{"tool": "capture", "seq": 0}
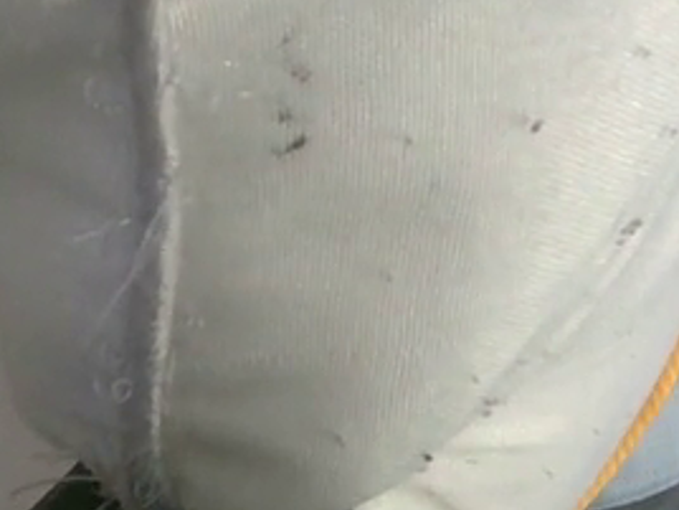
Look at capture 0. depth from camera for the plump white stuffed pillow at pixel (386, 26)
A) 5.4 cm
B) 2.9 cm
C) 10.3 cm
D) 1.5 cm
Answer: C
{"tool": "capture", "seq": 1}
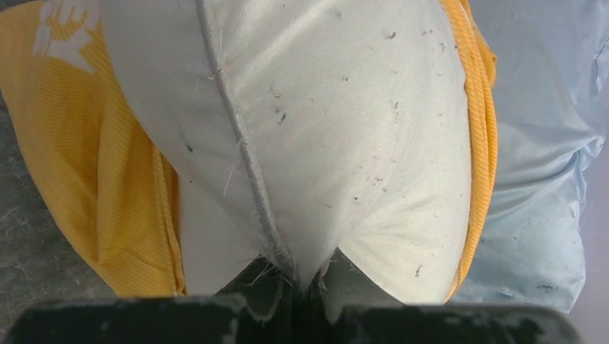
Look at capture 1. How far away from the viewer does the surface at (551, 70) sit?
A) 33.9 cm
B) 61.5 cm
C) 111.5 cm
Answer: B
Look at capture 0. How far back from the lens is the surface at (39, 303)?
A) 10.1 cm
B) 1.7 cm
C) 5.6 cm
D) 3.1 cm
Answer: A
